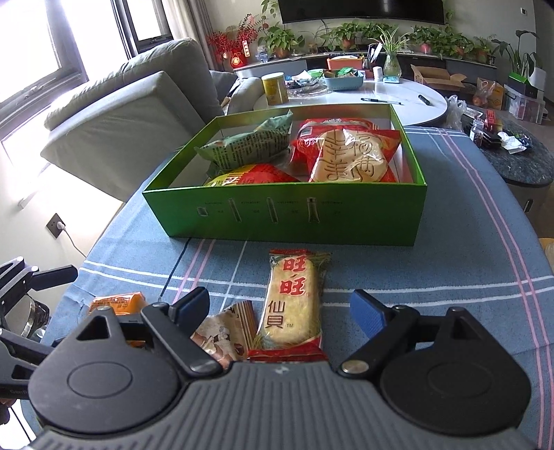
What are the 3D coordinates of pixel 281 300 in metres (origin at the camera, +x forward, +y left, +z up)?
(0.179, -0.001, -0.050)

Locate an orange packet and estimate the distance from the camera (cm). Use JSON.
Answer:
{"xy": [116, 303], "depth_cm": 18.4}

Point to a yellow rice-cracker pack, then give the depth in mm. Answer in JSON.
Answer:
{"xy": [293, 305], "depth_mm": 174}

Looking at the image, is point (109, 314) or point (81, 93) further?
point (81, 93)

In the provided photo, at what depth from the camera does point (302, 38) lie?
1879 millimetres

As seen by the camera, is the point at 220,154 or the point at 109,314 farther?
the point at 220,154

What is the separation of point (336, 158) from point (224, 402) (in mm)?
224

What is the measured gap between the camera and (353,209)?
7.95 inches

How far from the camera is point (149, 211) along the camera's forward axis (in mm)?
347

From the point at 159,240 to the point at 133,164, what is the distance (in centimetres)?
50.2

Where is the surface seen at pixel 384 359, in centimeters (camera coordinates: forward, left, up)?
(6.0, -2.9, -3.5)

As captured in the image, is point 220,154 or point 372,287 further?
point 220,154

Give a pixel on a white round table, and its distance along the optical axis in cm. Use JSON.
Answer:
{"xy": [412, 110], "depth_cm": 67.9}

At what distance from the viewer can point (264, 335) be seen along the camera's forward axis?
0.535 ft

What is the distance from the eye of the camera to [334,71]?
0.966 metres

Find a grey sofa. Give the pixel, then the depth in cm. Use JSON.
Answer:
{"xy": [132, 114], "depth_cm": 47.1}

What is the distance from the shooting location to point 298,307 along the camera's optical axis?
171mm

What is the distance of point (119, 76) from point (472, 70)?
2.749 m

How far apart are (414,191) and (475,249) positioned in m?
0.097

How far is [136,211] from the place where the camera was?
35.5cm

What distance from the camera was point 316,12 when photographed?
5.585 feet

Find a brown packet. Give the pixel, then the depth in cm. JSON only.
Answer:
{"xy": [225, 332], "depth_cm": 16.9}

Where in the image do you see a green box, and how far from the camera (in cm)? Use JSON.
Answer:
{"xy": [287, 218], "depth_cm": 22.6}
